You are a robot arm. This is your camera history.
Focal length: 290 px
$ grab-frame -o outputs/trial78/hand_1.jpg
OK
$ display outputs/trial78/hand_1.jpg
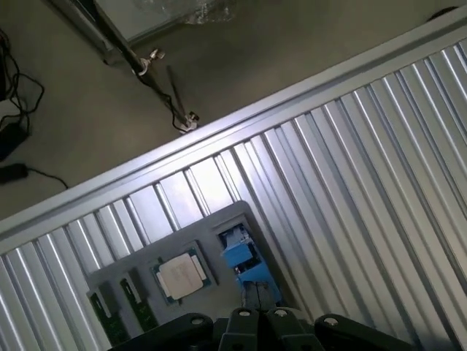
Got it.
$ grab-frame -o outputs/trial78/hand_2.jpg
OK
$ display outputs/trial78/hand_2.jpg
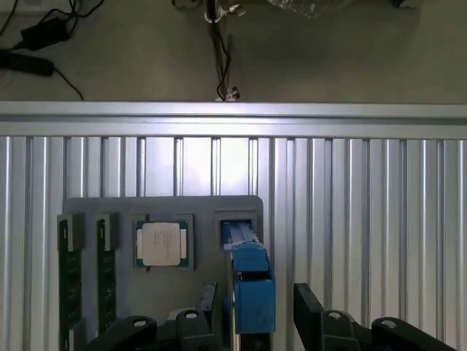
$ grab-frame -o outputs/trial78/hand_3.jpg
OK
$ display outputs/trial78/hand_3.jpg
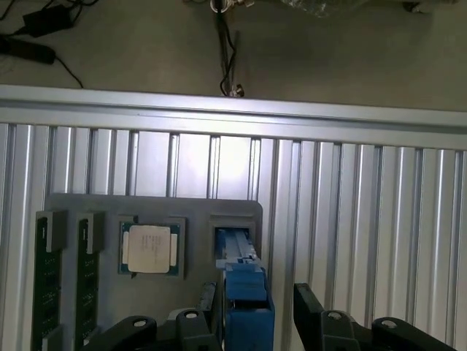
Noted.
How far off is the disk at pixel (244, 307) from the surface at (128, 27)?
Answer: 129.9 cm
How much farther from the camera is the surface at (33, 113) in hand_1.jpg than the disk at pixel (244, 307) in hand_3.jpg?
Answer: 110.8 cm
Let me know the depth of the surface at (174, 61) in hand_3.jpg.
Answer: 114.9 cm
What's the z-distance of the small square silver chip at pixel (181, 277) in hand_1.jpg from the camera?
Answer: 30.9 cm
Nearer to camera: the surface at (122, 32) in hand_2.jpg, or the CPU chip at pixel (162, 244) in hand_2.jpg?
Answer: the CPU chip at pixel (162, 244) in hand_2.jpg
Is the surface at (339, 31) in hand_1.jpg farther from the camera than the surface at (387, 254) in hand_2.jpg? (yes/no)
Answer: yes
